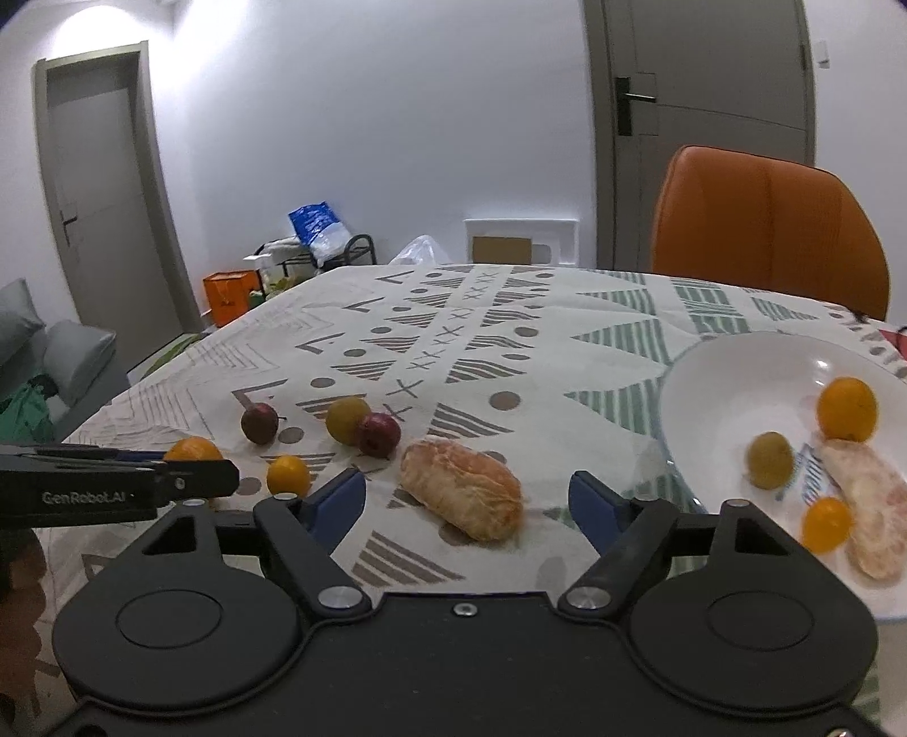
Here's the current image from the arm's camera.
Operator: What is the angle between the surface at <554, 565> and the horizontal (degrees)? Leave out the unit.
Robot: 0
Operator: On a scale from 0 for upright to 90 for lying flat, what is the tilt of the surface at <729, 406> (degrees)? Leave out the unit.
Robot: 53
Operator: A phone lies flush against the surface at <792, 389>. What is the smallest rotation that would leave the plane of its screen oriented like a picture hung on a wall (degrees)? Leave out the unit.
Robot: 49
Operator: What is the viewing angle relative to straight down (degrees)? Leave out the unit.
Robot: 59
